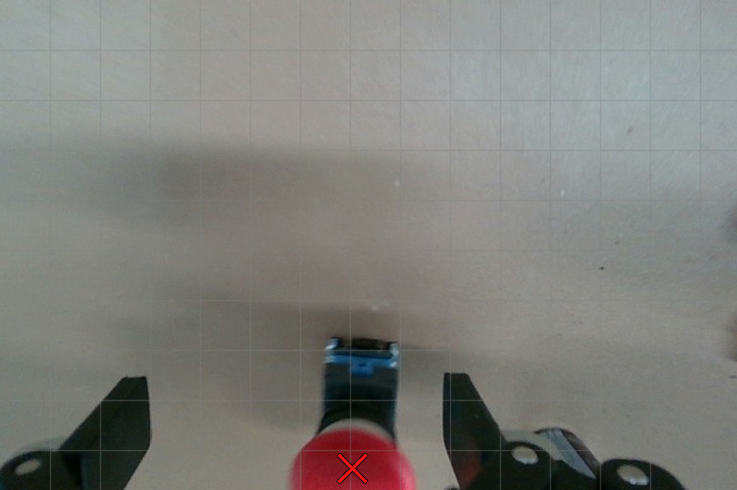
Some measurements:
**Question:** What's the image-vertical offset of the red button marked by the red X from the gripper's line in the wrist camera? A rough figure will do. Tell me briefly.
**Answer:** Target offset 0.02 m down.

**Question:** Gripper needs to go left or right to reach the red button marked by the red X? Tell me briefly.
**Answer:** The red button marked by the red X? right.

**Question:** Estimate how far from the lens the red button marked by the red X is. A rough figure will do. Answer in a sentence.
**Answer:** I'd say 0.15 m.

